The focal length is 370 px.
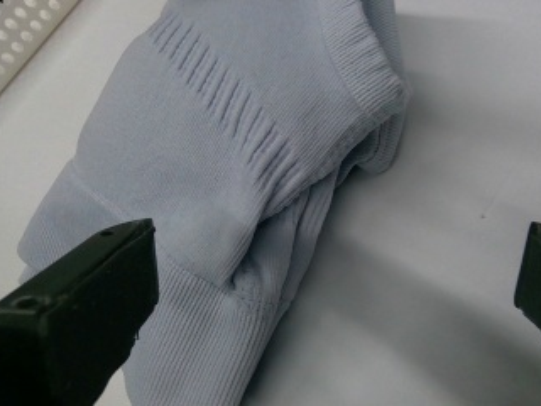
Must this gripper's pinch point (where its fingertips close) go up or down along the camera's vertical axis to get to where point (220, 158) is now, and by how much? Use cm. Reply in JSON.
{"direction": "up", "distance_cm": 2.2}

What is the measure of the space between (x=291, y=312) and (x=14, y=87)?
0.385 meters

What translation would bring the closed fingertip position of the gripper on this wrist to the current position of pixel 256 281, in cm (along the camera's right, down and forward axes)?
(-2.2, 1.9, 0.9)

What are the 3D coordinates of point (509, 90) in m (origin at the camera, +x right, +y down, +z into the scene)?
(0.096, -0.045, 0.139)

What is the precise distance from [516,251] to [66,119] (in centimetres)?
32.3

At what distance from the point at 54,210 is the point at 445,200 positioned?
0.170 metres

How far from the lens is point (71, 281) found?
0.210 feet

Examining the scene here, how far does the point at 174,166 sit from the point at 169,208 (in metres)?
0.015

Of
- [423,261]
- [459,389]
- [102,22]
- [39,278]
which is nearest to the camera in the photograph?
[39,278]

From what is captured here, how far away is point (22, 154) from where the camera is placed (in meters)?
0.317

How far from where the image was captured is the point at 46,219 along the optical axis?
17.9cm

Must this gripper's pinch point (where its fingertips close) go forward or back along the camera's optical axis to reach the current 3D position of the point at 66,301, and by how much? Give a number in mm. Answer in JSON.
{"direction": "back", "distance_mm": 51}

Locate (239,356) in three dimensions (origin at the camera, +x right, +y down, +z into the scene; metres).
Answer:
(-0.010, 0.050, 0.120)

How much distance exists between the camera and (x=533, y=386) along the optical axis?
4.02 inches

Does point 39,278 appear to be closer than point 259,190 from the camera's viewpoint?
Yes

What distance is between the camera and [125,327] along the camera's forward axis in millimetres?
77

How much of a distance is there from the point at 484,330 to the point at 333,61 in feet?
0.322

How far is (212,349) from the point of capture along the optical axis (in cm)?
12.4

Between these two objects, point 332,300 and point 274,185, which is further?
point 332,300

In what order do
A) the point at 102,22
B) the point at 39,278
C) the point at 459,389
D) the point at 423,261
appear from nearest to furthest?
the point at 39,278 → the point at 459,389 → the point at 423,261 → the point at 102,22

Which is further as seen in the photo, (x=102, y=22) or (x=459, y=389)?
(x=102, y=22)

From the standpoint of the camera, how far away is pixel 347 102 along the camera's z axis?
11.3 centimetres

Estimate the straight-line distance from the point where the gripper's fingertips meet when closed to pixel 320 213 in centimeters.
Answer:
2.5

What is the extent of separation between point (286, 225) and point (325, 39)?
6.2 centimetres

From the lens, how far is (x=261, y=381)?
0.472 ft

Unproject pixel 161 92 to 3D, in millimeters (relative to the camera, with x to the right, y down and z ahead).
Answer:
(-40, -41, 139)

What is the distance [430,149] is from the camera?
0.482ft
